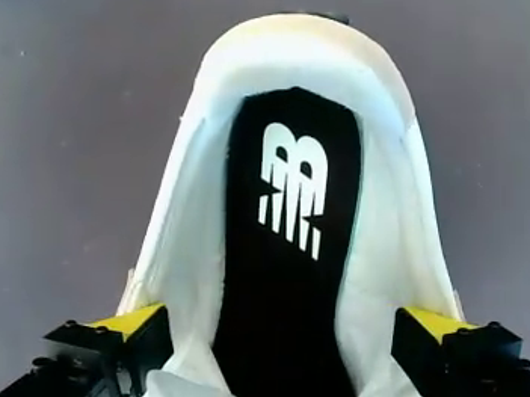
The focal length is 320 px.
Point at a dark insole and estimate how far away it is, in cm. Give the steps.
Pixel: (289, 260)
Endpoints: (225, 264), (343, 267)
Size in pixels = sqrt((343 - 225)^2 + (267 - 264)^2) = 118 px
Physical size: about 5.3 cm
Depth = focal length * physical size / size in pixels = 320 * 5.3 / 118 = 14.4 cm
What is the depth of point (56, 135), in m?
0.185
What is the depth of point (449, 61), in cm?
16.2
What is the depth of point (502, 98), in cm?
16.2
